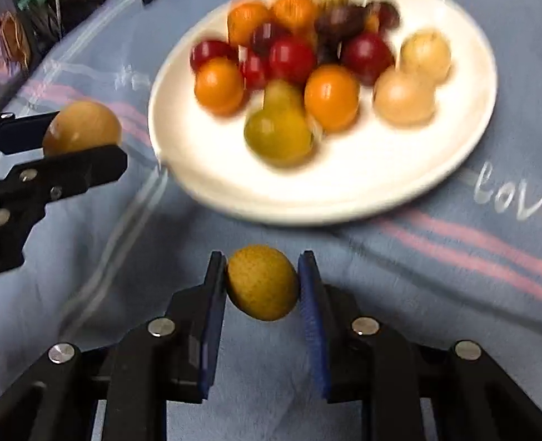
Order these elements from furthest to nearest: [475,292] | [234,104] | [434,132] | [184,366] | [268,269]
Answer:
1. [234,104]
2. [434,132]
3. [475,292]
4. [268,269]
5. [184,366]

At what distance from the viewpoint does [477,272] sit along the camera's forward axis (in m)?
0.156

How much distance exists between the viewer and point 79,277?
0.232m

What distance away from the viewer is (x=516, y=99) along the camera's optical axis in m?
0.183

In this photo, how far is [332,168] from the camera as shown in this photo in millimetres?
205

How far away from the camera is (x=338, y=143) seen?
0.212m

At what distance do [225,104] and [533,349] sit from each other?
0.247 m

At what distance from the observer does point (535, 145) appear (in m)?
0.168

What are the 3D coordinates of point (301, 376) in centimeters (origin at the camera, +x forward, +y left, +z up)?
(16.5, -1.6, -8.2)

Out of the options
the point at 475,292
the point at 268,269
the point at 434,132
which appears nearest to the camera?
the point at 268,269

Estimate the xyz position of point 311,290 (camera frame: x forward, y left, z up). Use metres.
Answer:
(0.101, -0.012, -0.021)

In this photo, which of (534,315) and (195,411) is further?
(195,411)

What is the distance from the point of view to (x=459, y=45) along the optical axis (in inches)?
7.63

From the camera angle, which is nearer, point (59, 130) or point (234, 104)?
point (59, 130)

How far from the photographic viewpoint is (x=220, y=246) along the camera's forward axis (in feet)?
0.692

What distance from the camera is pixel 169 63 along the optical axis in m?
0.259

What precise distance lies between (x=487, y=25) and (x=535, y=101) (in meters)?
0.091

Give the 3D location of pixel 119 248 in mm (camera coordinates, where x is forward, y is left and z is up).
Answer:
(234, 111, -23)

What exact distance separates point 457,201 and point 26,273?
338 millimetres

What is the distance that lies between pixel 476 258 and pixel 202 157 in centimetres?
18.6

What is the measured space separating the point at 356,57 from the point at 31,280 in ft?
1.028

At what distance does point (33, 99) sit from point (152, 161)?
0.292m

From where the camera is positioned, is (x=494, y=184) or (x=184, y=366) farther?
(x=494, y=184)
